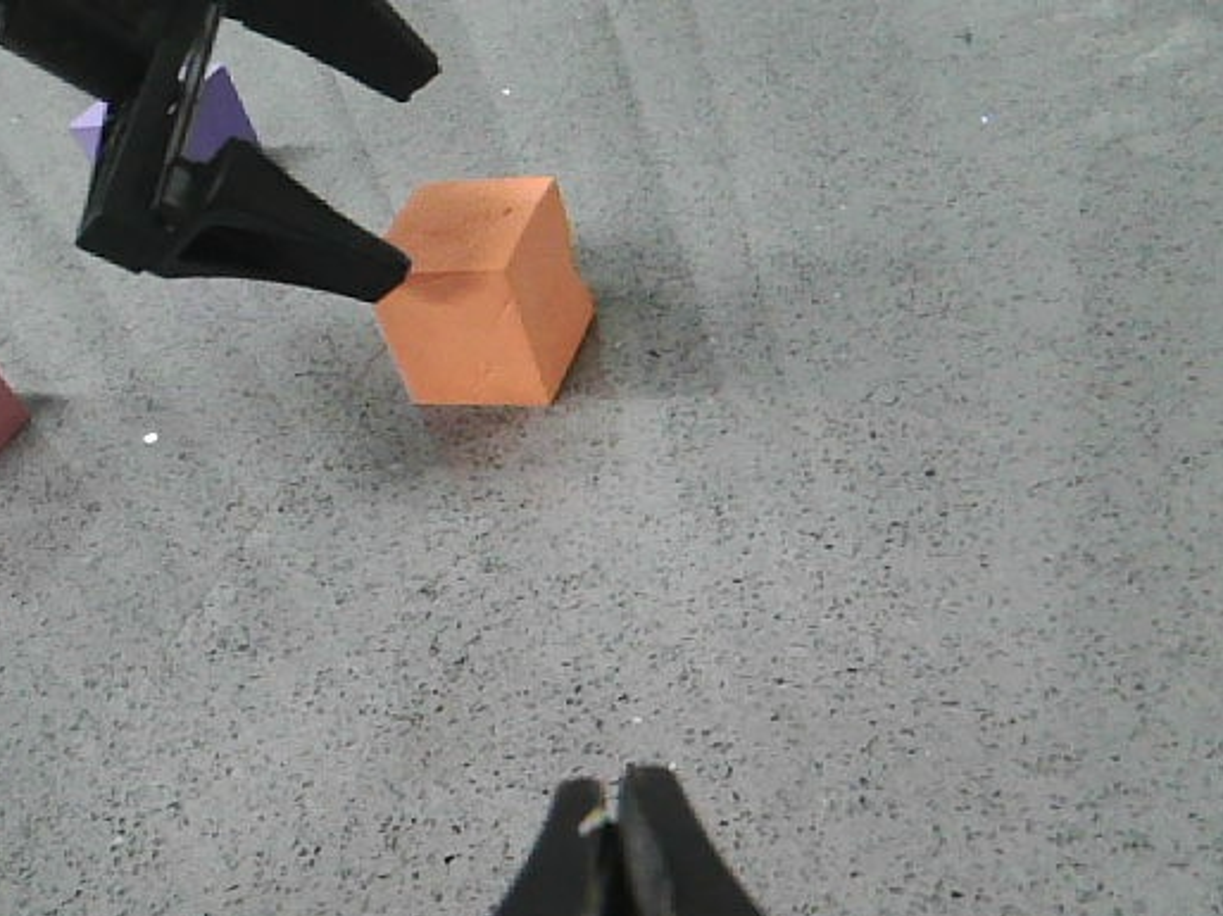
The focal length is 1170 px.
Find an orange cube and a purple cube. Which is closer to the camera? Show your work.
Orange cube: at (484, 327), depth ≈ 42.6 cm
Purple cube: at (220, 113), depth ≈ 60.3 cm
Depths: 42.6 < 60.3
Closer to the camera: orange cube
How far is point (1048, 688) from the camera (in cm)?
31.3
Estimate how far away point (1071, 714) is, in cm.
30.6
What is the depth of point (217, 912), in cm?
32.2
